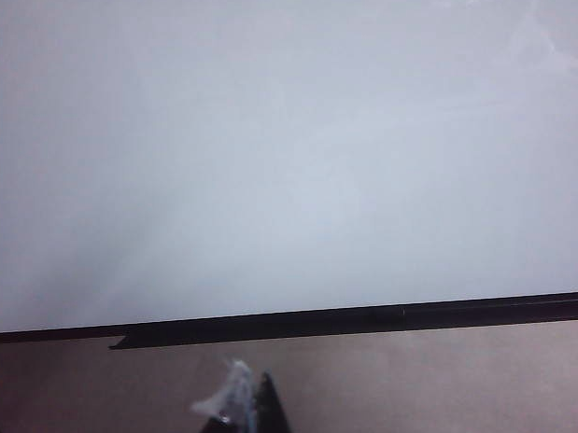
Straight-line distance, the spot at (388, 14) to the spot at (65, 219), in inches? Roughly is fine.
About 15 in.
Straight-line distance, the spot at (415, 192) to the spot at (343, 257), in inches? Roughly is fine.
About 4 in.
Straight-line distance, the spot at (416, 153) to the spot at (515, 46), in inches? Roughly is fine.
About 4 in.
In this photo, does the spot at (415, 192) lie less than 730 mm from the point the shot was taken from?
yes
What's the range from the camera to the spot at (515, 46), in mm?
Roughly 344 mm.
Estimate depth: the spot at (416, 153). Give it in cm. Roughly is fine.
Looks like 39 cm.
